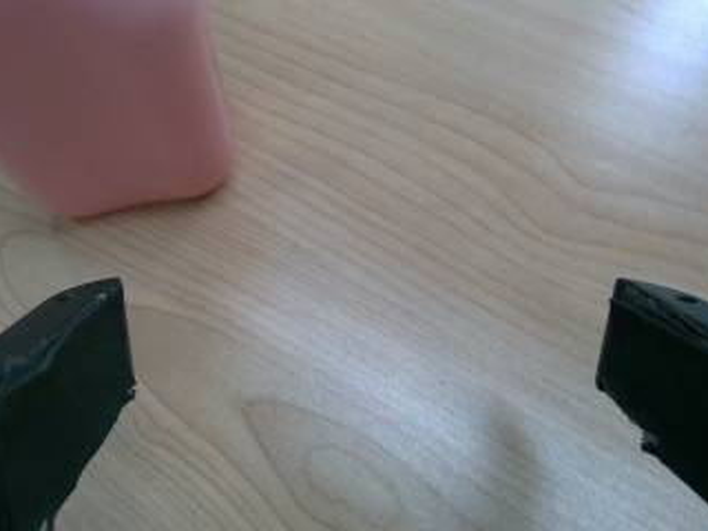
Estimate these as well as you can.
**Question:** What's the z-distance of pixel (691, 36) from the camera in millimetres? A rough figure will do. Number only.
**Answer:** 207

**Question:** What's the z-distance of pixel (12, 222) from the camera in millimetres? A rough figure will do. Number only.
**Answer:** 149

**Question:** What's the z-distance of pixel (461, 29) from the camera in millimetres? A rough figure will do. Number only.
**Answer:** 208

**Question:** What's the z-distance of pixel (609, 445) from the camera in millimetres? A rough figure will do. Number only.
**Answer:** 121

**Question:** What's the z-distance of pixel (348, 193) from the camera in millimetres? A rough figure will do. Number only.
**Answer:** 159

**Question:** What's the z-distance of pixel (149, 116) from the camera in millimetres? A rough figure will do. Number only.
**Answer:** 120

